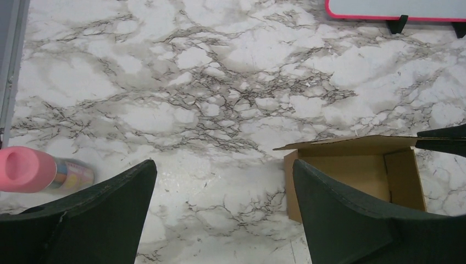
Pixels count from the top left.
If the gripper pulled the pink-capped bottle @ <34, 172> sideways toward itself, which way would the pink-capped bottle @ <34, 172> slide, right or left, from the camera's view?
right

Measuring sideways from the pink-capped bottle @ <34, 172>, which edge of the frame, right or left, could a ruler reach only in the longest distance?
right

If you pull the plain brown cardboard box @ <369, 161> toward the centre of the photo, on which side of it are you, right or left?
left

